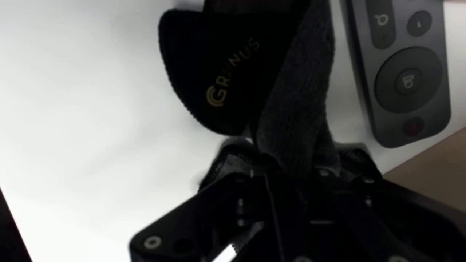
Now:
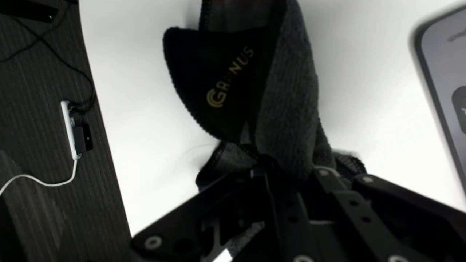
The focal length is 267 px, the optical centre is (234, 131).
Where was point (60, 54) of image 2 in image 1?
out of view
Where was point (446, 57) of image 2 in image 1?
out of view
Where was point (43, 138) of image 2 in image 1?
out of view
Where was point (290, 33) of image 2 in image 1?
moved
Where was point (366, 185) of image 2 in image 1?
on the gripper
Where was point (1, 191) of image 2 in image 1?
out of view
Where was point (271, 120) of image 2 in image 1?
moved
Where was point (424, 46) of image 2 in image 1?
out of view
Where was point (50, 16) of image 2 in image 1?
out of view
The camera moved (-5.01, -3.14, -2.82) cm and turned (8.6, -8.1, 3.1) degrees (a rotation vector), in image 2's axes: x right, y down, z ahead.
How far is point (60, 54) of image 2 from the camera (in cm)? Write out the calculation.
Match in image 1: out of view, so can't triangulate
Estimated depth ≈ 98.8 cm
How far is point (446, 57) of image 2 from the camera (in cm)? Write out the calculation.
Match in image 1: out of view, so can't triangulate
Estimated depth ≈ 16.4 cm
